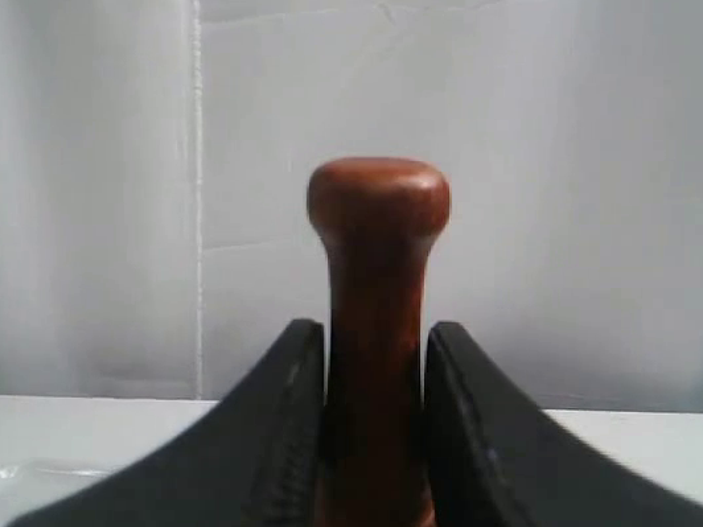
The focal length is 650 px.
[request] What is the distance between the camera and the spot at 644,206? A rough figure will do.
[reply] approx. 655 millimeters
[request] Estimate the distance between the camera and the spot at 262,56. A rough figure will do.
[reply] approx. 668 millimeters
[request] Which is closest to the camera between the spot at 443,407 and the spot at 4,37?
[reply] the spot at 443,407
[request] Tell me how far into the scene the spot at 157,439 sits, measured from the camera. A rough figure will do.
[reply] approx. 635 millimeters
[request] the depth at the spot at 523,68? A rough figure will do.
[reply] approx. 639 millimeters
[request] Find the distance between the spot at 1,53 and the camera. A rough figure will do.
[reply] approx. 673 millimeters
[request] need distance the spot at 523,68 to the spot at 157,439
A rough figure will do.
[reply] approx. 506 millimeters
